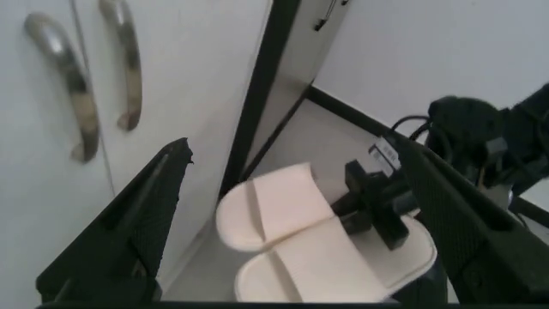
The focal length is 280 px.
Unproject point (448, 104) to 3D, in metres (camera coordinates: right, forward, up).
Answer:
(0.165, 0.257, 0.049)

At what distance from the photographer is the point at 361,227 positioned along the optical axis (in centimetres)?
31.0

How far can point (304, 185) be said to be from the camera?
33.9 centimetres

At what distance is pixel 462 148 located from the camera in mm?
241

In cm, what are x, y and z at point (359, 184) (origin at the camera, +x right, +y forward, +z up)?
(9.9, 31.2, -3.1)

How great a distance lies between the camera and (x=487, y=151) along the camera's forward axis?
0.755 feet

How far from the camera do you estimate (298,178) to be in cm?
34.6

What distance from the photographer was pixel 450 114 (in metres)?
0.250

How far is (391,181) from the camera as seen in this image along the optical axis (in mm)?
294

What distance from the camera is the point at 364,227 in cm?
30.9

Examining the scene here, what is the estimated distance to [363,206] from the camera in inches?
12.17
